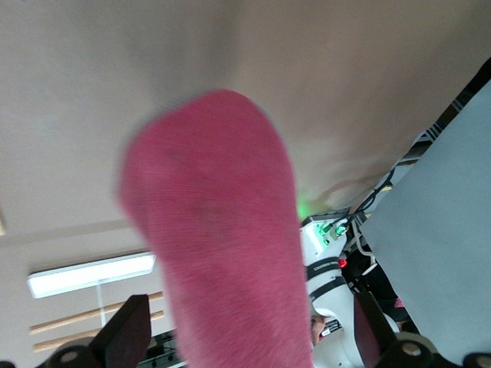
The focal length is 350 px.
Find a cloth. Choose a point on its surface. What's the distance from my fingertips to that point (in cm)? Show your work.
Where the fingertips would meet: at (253, 296), depth ≈ 16.4 cm
Cloth: at (225, 242), depth ≈ 21.3 cm
Forward = object depth - fingertip depth = 21.3 - 16.4 = 4.9 cm
Right of the fingertips ≈ -2.0 cm
Down from the fingertips ≈ -1.6 cm
Straight-line distance = sqrt(forward^2 + right^2 + down^2) = sqrt(4.9^2 + (-2.0)^2 + (-1.6)^2) = 5.5 cm
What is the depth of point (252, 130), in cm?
26.5
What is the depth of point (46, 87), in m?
0.376
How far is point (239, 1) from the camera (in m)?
0.384
